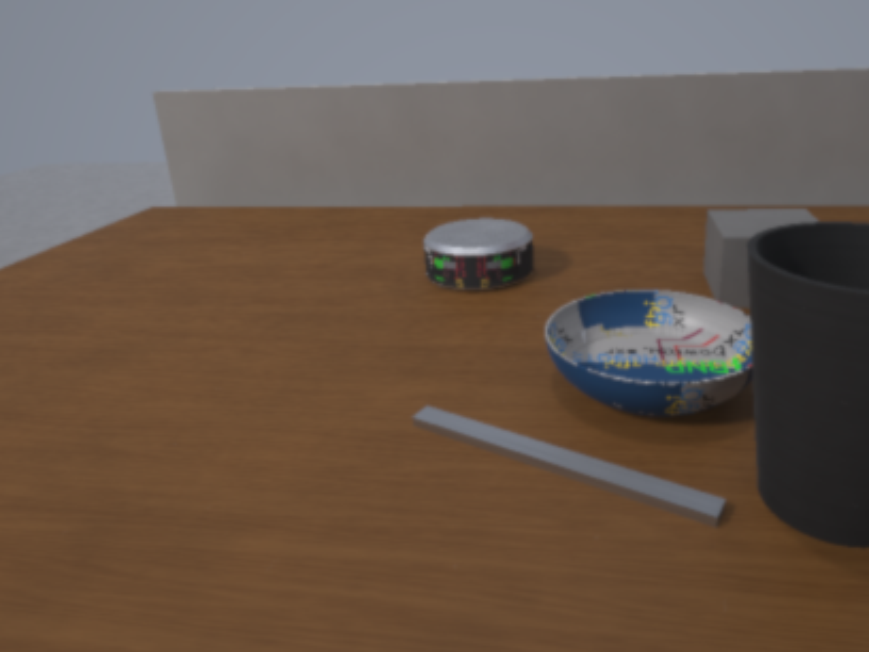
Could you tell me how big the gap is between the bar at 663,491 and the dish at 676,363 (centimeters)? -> 3.2
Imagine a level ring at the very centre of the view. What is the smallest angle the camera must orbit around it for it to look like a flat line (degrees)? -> 25
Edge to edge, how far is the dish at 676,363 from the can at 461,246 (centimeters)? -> 10.4
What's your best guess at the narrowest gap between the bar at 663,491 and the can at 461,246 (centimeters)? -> 16.1
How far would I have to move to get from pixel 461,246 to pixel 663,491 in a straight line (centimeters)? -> 26.0
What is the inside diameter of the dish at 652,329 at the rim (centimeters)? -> 11.0
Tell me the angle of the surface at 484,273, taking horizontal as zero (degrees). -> 90
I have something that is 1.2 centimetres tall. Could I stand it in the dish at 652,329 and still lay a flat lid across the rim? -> Yes
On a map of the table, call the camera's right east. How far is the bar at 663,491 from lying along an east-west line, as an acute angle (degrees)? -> 37
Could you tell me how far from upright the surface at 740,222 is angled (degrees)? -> 90
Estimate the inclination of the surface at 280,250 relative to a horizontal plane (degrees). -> 0
